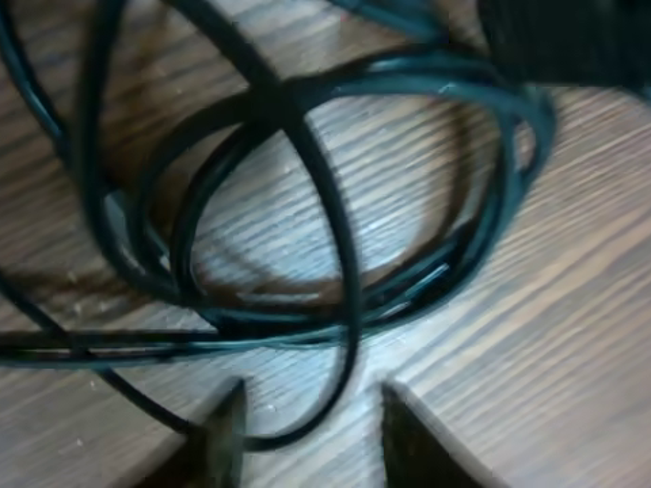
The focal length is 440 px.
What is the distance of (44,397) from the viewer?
5.22 inches

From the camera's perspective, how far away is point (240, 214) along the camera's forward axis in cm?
12.6

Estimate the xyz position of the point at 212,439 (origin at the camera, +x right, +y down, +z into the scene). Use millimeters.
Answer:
(-17, 30, 66)

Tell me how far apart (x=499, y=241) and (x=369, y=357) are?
0.201ft

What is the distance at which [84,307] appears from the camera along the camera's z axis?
125 millimetres

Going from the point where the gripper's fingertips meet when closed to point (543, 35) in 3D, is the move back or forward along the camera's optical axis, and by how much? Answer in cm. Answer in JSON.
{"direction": "back", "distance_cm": 3.8}

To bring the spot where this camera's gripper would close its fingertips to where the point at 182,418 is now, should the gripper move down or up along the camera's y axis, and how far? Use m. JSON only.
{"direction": "down", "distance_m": 0.026}

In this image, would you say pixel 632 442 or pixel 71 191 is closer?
pixel 71 191

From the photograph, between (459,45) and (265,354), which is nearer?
(459,45)

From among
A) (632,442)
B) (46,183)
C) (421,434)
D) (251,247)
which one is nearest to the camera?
(421,434)

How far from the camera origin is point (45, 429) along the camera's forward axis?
0.137 m

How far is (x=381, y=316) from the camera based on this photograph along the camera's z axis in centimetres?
15.1

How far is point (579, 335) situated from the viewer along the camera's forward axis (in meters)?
0.184

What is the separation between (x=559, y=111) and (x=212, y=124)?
4.19 inches

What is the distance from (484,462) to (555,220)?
12.0 cm

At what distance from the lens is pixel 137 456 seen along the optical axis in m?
0.151

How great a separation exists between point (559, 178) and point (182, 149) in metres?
0.121

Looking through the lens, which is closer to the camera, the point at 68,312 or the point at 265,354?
the point at 68,312

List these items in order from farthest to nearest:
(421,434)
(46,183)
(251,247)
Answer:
1. (251,247)
2. (46,183)
3. (421,434)

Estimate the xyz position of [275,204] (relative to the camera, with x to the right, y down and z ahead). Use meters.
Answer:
(-0.014, -0.012, 0.127)

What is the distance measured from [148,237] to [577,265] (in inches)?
5.98

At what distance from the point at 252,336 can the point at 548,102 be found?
0.117m

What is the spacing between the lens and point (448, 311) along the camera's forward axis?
16.0cm

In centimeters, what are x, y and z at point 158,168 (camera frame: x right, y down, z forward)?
(-4.3, -1.9, 11.3)

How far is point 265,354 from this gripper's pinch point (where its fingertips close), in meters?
0.055

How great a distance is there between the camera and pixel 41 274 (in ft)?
0.387

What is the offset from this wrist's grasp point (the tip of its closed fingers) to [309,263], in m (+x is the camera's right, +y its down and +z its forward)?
(-0.003, -0.028, 0.043)
